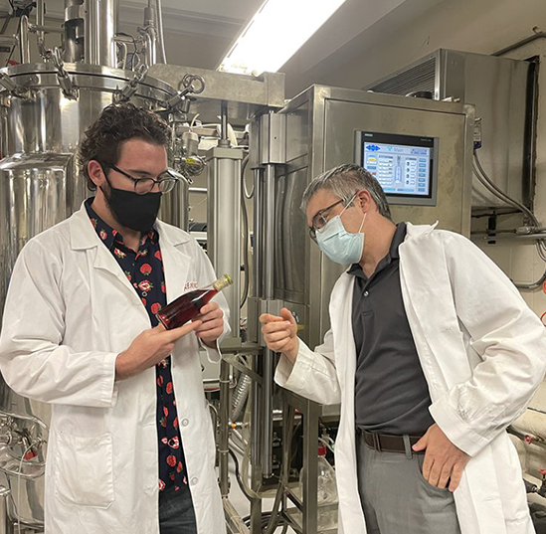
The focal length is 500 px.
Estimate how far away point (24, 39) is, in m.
1.885
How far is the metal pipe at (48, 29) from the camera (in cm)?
187.8
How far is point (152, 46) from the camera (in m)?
1.967
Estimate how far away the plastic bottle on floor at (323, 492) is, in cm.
221.1
